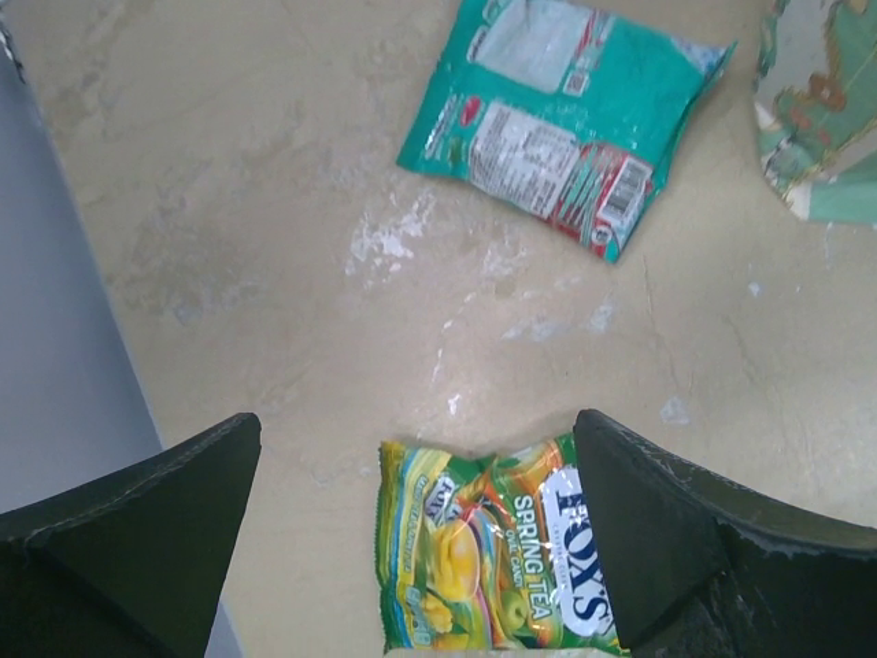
jaw tips to the yellow-green packet at (488, 565) forward along the gripper's pointing direction:
26mm.
the yellow-green packet at (488, 565) left or right of hand:
Right.
the teal packet at (558, 103) horizontal offset from tool tip:
Right 73mm.
the teal packet at (558, 103) depth along approach from the gripper tips:
215mm.
